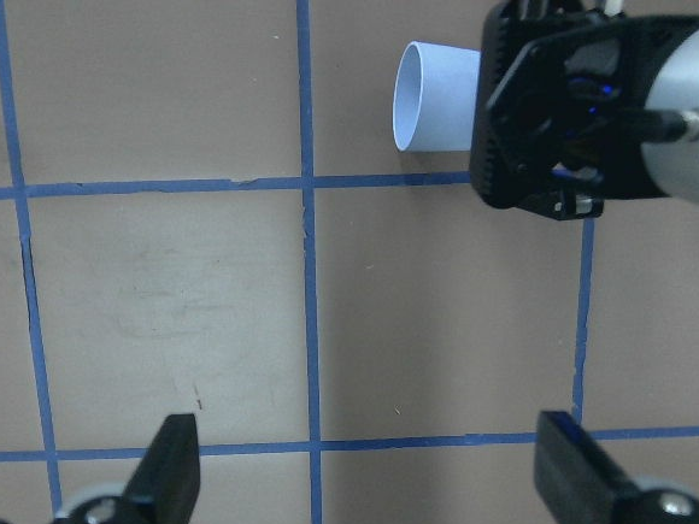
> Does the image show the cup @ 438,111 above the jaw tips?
Yes.
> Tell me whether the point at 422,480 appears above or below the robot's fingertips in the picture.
In the picture, the point at 422,480 is below the robot's fingertips.
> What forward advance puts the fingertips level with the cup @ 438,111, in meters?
Approx. 0.248m.
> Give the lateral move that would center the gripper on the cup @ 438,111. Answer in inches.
Estimate: 2.3in to the right.
